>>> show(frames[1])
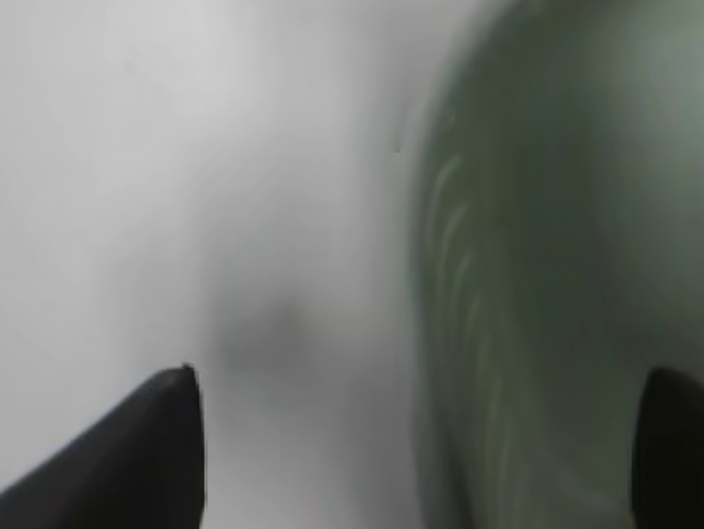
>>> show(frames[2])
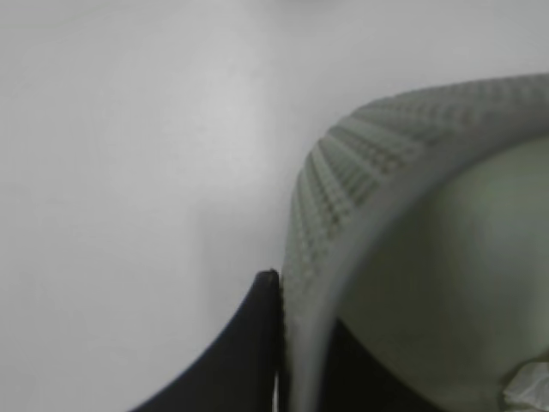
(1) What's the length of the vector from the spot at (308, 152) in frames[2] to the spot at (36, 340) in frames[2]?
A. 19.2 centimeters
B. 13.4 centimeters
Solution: A.
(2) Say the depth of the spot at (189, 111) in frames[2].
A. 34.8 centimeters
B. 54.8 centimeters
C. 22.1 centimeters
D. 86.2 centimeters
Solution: C.
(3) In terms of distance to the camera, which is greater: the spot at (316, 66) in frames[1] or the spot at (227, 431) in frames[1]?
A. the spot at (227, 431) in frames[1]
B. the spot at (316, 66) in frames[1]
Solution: A.
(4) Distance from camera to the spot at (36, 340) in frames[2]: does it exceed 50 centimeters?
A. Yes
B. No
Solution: B.
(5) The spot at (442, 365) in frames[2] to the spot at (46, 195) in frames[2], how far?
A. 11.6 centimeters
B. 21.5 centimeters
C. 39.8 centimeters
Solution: B.
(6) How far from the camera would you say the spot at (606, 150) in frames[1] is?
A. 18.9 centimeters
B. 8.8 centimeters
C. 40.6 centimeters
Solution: A.
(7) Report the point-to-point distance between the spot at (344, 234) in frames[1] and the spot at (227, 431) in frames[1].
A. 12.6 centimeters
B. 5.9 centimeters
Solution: B.
